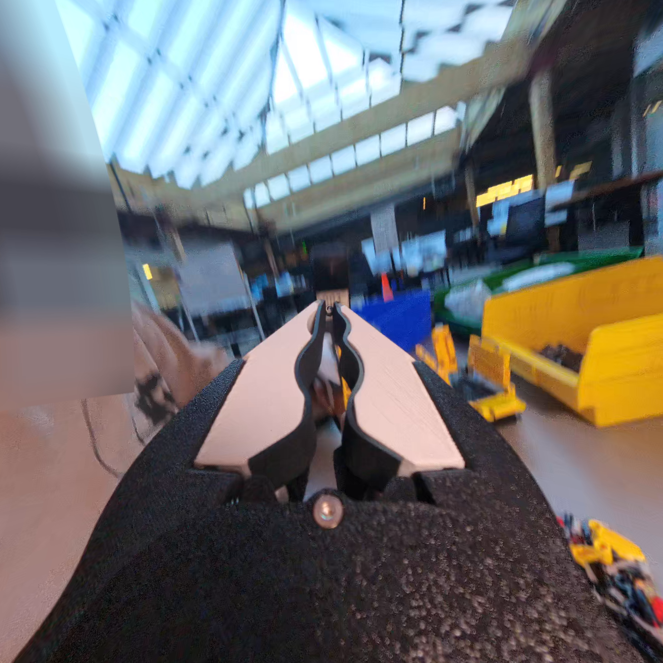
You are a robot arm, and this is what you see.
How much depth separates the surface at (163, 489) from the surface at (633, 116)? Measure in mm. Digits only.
4123
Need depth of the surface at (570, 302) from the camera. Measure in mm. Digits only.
419
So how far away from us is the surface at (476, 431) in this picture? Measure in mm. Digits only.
71
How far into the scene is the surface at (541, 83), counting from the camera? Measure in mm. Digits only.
4057
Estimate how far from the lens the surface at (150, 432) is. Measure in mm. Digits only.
326
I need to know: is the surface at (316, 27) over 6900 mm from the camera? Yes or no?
No
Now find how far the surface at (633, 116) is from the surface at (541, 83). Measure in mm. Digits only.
1541
